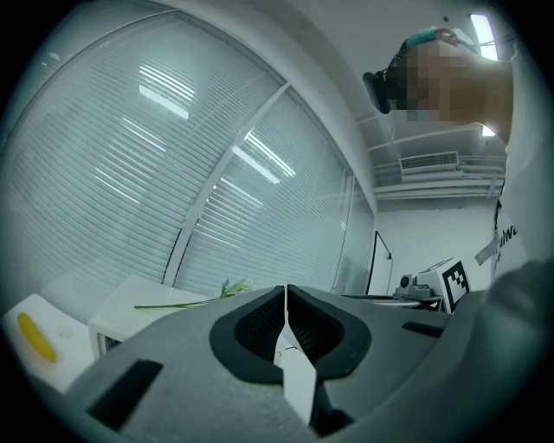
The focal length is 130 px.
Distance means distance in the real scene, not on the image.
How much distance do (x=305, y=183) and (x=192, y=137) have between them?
0.628 metres

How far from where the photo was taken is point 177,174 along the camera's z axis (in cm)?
35.7

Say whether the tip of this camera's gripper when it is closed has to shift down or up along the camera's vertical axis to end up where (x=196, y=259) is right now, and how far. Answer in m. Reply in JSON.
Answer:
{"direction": "down", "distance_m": 0.079}

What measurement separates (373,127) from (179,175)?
2.597 meters

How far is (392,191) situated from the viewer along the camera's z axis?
1.873 metres

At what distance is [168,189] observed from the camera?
1.122ft

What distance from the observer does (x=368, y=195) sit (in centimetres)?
168.1

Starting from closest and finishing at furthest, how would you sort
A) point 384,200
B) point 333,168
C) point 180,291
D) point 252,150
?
point 180,291
point 252,150
point 333,168
point 384,200

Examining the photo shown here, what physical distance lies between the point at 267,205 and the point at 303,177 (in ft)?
1.063

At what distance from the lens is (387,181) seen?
2014 mm

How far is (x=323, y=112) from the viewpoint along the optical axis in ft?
3.217

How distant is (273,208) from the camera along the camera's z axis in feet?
2.049

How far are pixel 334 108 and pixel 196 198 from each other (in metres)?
1.704

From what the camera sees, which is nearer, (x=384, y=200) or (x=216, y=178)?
(x=216, y=178)

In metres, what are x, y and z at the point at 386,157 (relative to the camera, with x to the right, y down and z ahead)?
(1.954, -1.180, 1.884)

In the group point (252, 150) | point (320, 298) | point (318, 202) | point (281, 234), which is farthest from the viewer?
point (318, 202)

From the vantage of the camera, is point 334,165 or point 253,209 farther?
point 334,165

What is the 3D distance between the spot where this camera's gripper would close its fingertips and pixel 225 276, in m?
0.452

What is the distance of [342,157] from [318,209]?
2.431 ft

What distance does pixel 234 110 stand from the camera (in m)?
0.474

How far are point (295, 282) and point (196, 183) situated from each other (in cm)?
69.6

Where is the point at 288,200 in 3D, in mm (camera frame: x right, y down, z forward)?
(43, -114, 690)

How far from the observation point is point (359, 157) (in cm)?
153.9

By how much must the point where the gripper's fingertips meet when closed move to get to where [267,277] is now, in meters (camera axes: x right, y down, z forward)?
(-0.069, 0.216, 0.491)

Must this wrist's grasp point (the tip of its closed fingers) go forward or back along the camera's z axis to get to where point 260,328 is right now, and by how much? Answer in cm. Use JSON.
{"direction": "back", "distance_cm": 4.1}

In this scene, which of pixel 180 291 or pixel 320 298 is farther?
pixel 180 291

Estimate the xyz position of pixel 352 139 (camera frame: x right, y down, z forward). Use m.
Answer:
(0.944, -1.075, 1.422)
